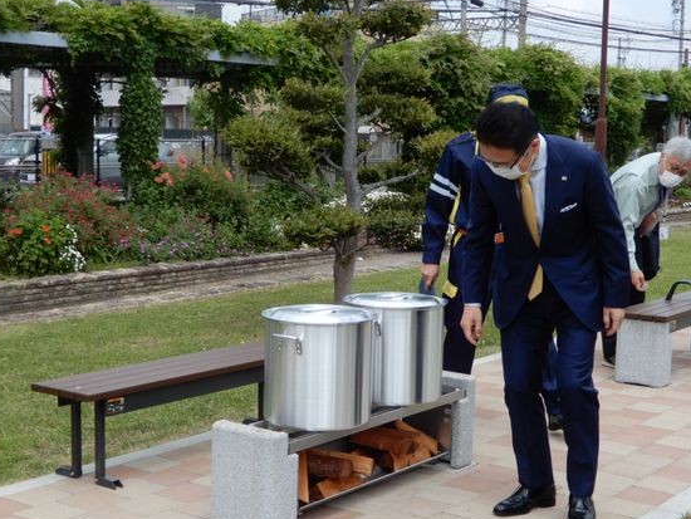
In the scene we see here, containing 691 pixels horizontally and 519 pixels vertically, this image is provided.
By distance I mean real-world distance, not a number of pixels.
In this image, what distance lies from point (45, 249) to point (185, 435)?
6.09 metres

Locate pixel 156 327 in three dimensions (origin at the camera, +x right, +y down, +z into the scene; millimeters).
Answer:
(-1800, 646, 10353)

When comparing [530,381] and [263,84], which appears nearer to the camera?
[530,381]

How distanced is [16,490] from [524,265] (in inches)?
107

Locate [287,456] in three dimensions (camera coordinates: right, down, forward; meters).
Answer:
(-0.25, 0.84, 4.65)

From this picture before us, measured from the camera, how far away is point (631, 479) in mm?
5678

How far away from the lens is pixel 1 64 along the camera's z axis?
16.8 meters

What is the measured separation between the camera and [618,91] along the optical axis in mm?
26446

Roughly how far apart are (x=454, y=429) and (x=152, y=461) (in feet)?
5.40

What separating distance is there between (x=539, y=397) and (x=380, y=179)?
20.7 ft

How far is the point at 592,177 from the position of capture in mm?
4656

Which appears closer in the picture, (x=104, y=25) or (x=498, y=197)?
(x=498, y=197)

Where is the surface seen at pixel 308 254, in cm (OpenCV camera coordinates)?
(-53, -7, 1560)

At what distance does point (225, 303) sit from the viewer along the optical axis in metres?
12.0

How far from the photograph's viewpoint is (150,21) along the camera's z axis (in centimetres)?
1544

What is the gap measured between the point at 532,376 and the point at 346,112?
242 inches

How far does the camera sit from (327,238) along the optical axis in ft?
32.2

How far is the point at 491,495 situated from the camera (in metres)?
5.40

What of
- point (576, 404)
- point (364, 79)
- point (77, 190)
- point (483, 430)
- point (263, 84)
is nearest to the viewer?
point (576, 404)

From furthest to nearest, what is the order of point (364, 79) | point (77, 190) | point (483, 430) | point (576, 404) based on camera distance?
point (77, 190)
point (364, 79)
point (483, 430)
point (576, 404)

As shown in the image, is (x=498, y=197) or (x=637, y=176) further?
(x=637, y=176)

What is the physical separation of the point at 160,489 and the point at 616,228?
2.57 metres

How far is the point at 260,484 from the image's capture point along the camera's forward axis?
4.65 metres
